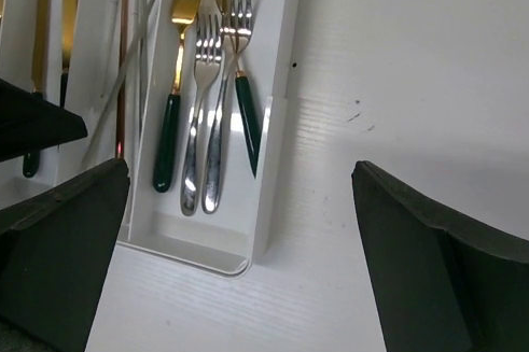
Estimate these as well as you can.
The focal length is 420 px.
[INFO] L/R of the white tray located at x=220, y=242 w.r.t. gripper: left
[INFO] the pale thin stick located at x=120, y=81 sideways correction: 11.5 centimeters left
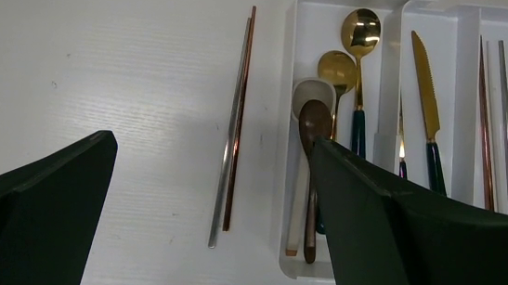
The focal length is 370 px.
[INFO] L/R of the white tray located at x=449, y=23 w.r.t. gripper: right
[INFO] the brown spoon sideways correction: 8.8 centimeters right
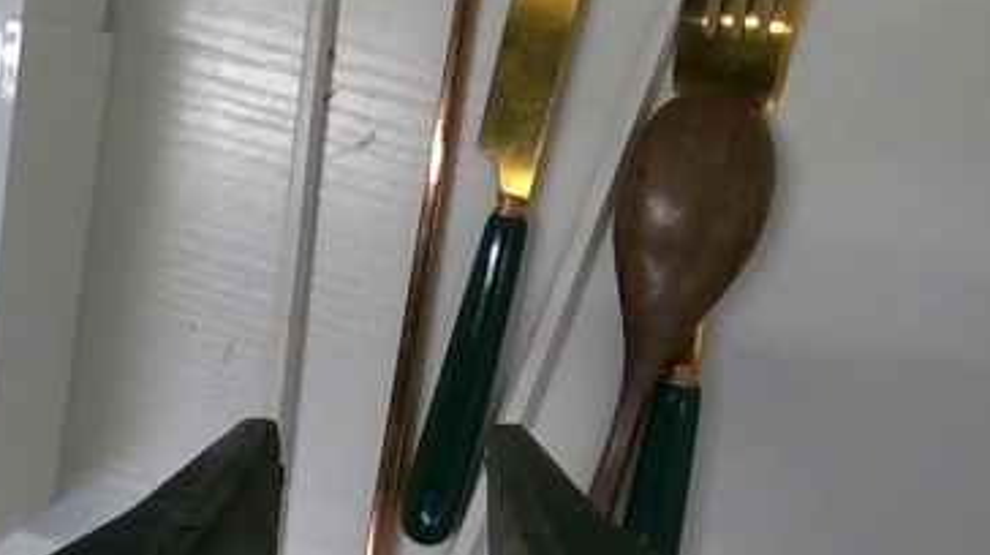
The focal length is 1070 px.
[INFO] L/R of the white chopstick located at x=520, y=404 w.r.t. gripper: right
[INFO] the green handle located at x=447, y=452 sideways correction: 1.2 centimeters right
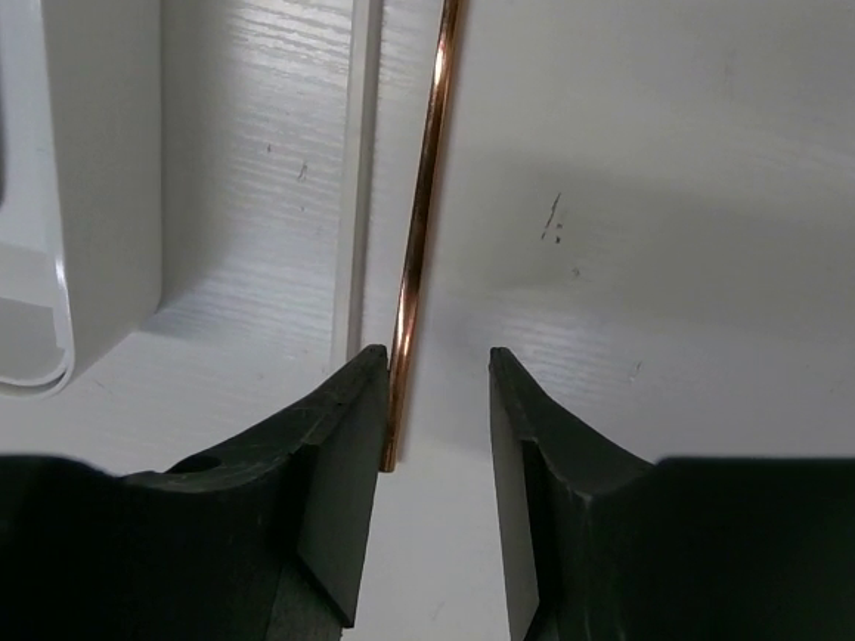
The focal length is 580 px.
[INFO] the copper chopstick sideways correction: 0.9 centimeters left
